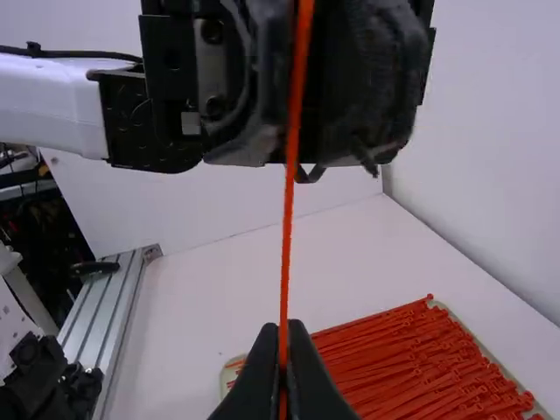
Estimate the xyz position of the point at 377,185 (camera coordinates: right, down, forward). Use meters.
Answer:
(0.264, -0.077, 0.939)

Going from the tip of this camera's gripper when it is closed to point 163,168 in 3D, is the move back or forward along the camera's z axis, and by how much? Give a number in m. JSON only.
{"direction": "forward", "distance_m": 0.115}

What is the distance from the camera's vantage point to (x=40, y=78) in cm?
19.7

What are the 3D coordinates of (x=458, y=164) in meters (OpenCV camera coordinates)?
(0.341, -0.094, 0.653)

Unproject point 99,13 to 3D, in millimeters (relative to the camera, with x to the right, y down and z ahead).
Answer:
(-346, -382, 647)

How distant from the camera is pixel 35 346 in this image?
37.5 cm

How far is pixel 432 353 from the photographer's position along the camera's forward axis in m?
0.48

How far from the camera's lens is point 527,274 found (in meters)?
0.55

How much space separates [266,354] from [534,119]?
0.56 metres

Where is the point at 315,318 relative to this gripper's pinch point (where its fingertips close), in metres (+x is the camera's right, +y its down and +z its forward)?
(0.058, 0.145, 0.497)

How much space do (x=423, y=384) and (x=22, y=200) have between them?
1.78 meters

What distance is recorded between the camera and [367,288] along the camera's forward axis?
0.63 metres

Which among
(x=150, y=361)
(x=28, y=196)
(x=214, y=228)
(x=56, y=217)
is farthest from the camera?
(x=56, y=217)

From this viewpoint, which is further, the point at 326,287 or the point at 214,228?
the point at 214,228

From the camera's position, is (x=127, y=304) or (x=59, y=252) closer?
(x=127, y=304)

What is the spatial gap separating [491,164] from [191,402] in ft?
1.99

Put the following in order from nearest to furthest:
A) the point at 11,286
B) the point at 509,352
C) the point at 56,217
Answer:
1. the point at 509,352
2. the point at 11,286
3. the point at 56,217

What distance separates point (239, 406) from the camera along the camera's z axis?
5.5cm

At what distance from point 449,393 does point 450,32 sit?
56.9 cm

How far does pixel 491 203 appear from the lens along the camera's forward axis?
0.59 m

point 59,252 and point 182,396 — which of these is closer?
point 182,396

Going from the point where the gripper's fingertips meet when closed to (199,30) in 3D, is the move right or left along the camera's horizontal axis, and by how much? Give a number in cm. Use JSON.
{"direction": "left", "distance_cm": 2.7}

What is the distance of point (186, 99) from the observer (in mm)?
130

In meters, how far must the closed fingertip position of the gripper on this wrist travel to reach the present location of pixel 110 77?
0.17

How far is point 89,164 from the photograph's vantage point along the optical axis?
0.75 meters

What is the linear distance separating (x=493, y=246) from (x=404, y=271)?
6.36 inches

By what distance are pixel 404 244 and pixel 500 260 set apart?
17.9 cm
